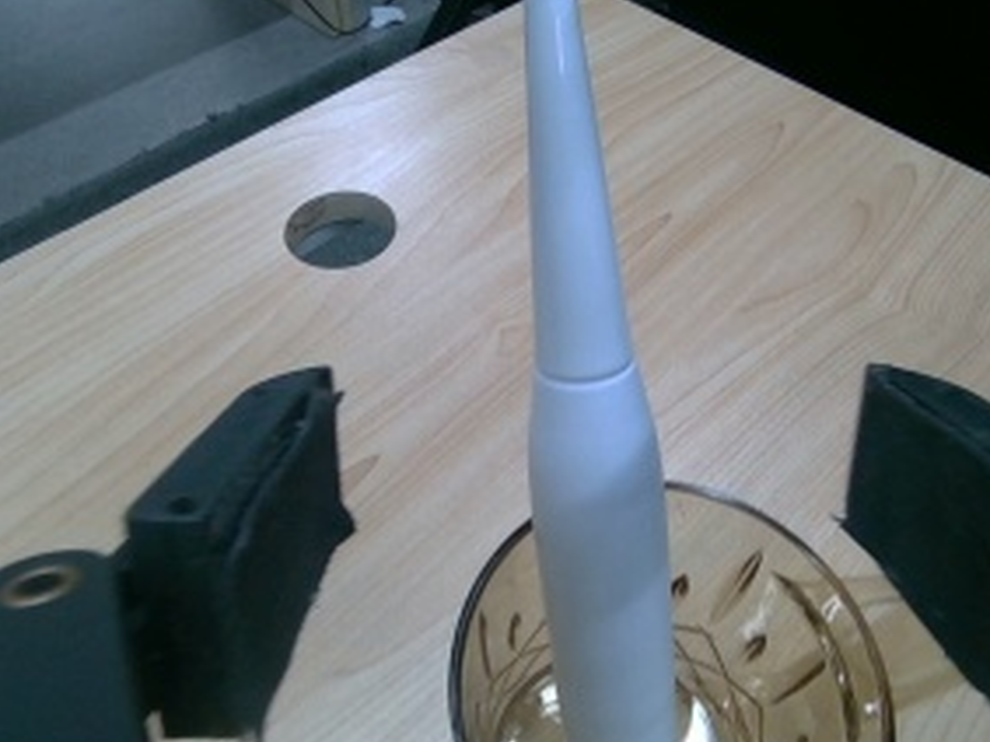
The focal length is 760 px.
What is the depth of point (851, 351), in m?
0.304
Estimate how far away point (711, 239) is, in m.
0.340
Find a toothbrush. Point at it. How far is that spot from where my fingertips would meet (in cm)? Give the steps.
Where the fingertips would meet: at (579, 421), depth: about 11.4 cm
Toothbrush: at (599, 512), depth: about 12.1 cm
Ahead = object depth - fingertip depth = 12.1 - 11.4 = 0.7 cm
Right of the fingertips: about 0.4 cm
Down from the fingertips: about 1.5 cm
Straight-line distance = sqrt(ahead^2 + right^2 + down^2) = sqrt(0.7^2 + 0.4^2 + 1.5^2) = 1.7 cm
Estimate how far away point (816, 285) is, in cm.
32.5
